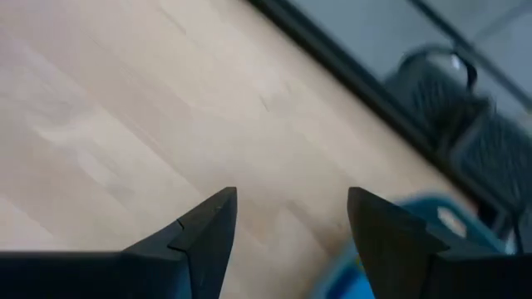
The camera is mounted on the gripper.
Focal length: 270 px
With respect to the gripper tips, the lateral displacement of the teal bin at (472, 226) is 138mm right.
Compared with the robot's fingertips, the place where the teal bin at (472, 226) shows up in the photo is lower.
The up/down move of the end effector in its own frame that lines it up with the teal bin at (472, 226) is 64mm down.
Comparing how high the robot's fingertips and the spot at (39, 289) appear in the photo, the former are higher.
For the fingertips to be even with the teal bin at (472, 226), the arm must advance 67mm.
